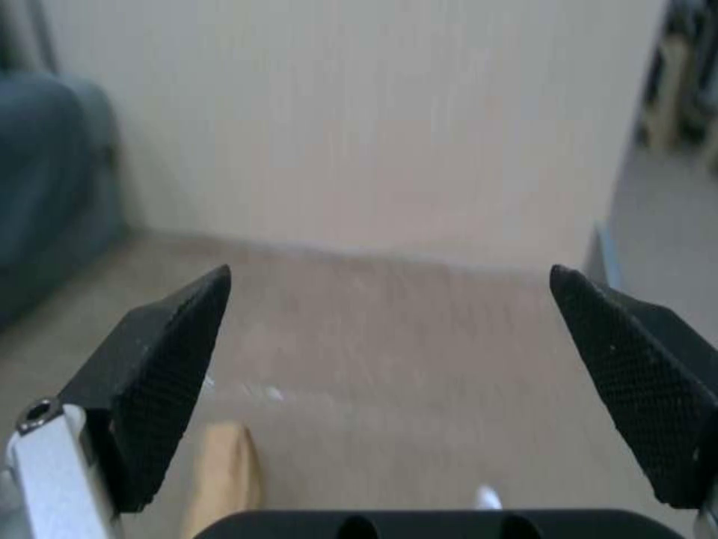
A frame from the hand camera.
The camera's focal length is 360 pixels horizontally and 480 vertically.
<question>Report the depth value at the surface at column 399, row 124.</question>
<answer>Approximately 84.2 cm.</answer>
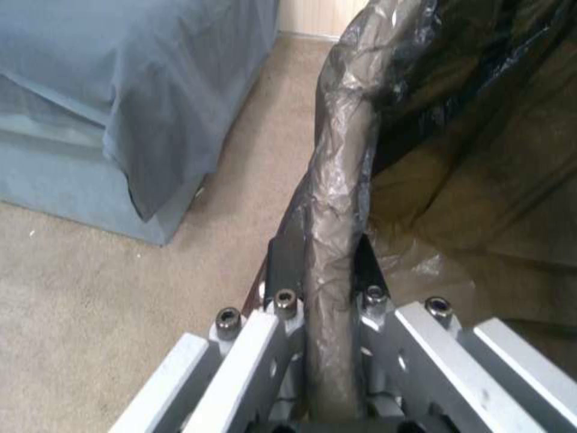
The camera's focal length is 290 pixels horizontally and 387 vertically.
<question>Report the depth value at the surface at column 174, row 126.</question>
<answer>Approximately 40.2 cm.</answer>
